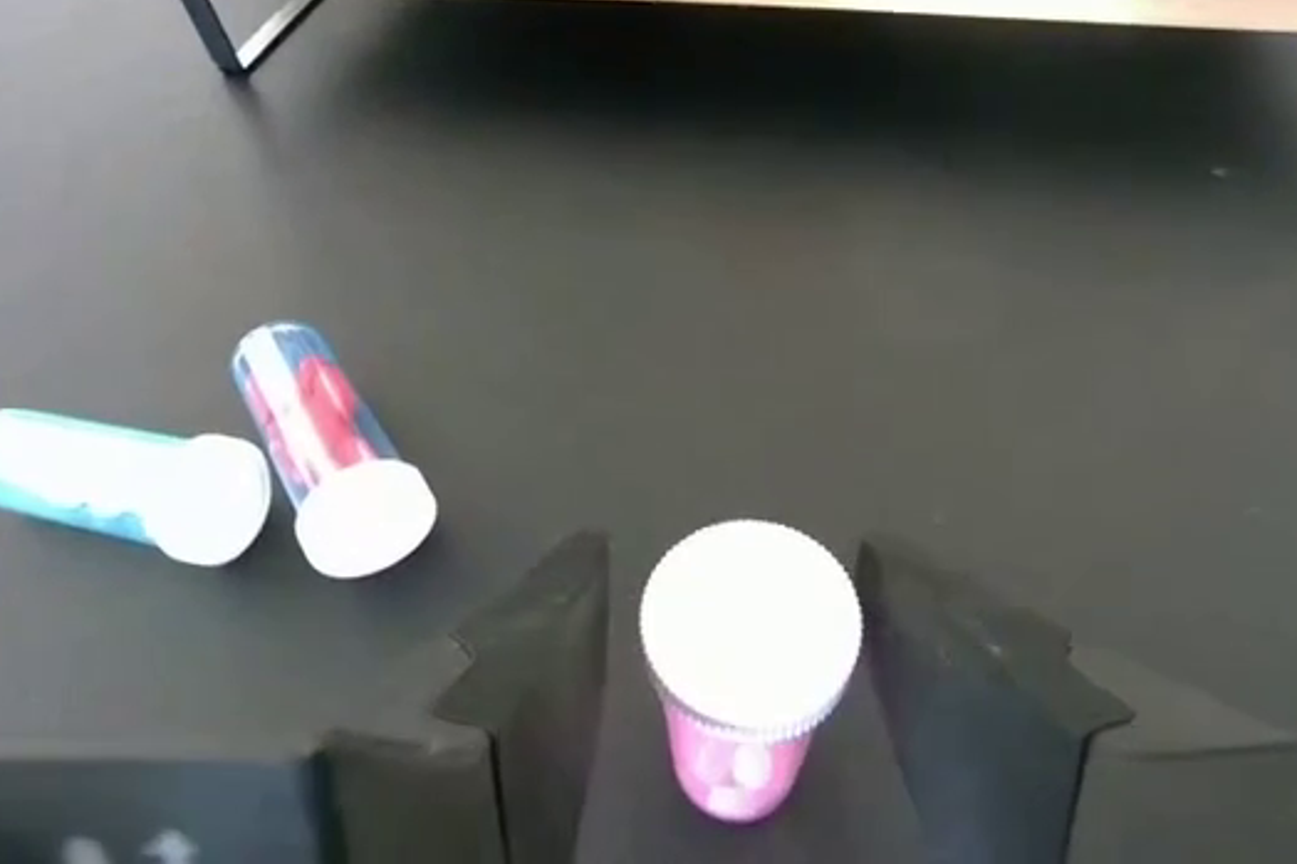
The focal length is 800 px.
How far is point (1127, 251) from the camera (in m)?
0.22
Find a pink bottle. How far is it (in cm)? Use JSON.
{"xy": [751, 627], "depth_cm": 9.4}
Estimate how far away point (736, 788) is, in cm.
11.7
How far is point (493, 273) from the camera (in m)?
0.22
